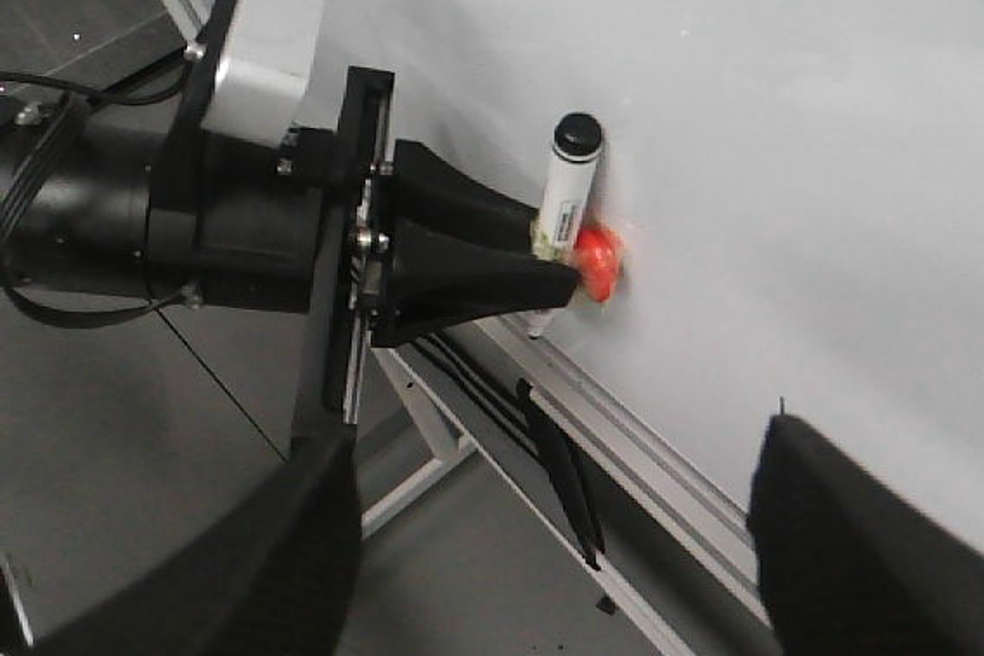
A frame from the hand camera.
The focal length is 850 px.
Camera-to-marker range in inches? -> 10.6in.
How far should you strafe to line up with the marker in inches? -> 0.3in to the right.
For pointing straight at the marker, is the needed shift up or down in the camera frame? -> Up.
